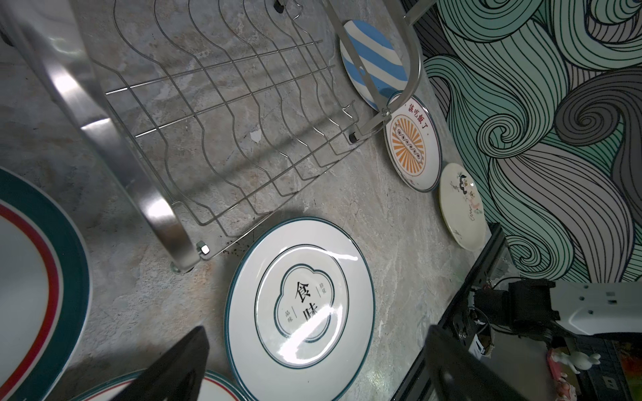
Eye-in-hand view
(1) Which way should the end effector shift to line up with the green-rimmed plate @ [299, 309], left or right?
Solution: left
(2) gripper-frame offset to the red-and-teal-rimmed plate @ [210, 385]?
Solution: left: 0.092 m, down: 0.133 m, forward: 0.051 m
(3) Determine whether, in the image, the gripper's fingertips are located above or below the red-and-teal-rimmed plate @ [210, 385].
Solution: above
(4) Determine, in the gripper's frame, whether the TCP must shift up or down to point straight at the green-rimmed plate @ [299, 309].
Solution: down
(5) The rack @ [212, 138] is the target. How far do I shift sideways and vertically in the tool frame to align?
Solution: left: 0.118 m, up: 0.035 m
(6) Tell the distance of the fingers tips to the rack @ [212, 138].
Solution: roughly 0.242 m
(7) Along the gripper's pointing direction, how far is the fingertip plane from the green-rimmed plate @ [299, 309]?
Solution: roughly 0.134 m
